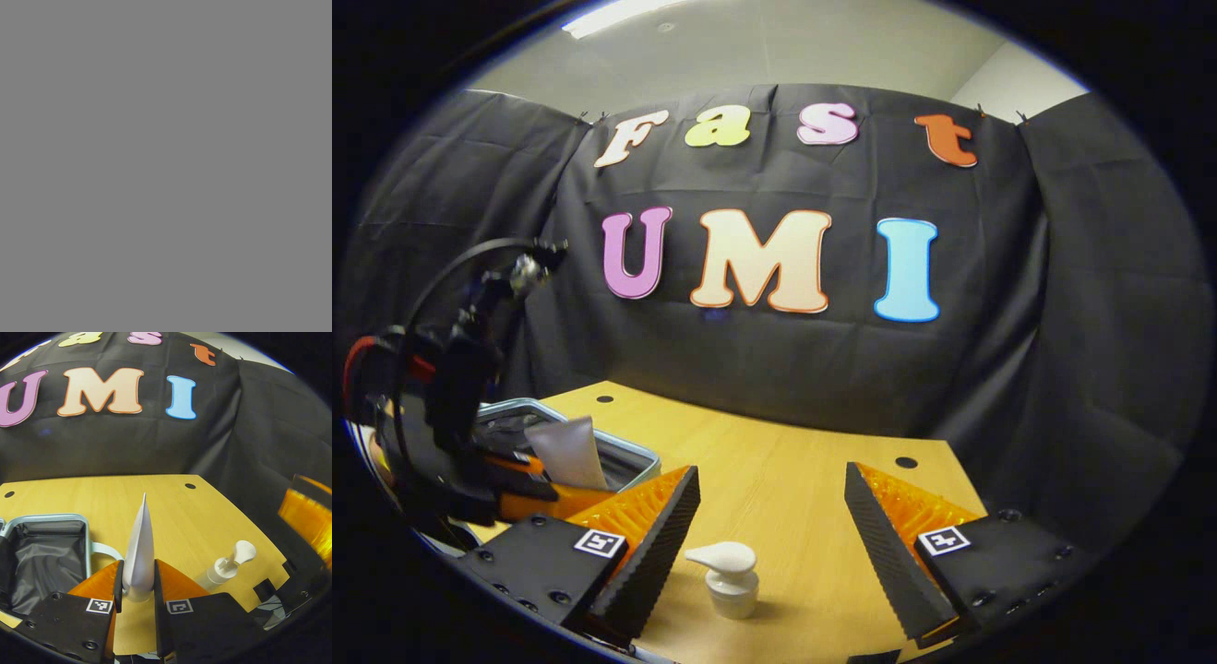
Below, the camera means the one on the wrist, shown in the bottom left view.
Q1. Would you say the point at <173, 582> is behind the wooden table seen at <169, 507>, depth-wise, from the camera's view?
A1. No

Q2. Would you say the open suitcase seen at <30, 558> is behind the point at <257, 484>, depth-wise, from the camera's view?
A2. No

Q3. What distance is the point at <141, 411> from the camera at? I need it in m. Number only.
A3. 0.518

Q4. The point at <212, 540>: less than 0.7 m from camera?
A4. Yes

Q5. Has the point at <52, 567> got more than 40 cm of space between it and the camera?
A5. No

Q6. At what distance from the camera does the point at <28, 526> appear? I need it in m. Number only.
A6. 0.235

